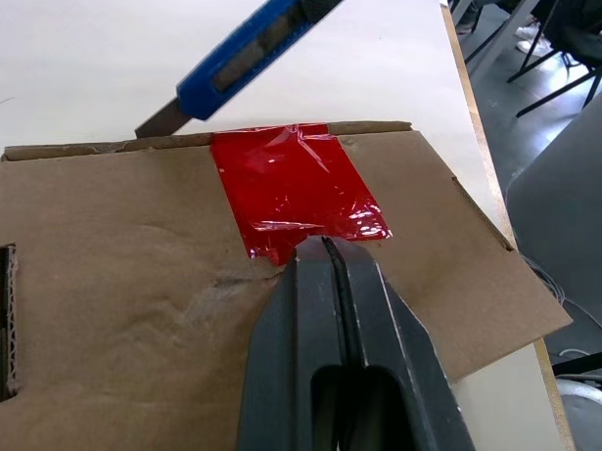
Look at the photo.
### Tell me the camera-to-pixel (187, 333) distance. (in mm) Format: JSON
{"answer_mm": 89}

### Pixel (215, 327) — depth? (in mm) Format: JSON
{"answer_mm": 91}

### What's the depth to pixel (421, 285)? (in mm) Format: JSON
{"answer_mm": 116}

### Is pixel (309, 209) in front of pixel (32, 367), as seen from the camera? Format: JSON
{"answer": false}

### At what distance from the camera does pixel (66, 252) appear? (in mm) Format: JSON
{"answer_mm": 94}

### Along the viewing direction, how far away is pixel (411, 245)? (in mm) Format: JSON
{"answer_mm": 126}

